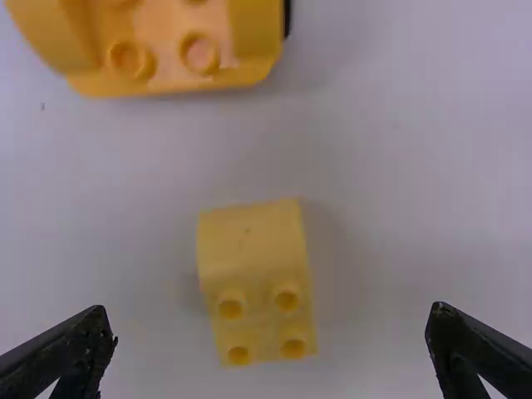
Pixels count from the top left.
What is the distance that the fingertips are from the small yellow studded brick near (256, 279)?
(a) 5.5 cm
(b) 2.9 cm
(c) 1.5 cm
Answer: c
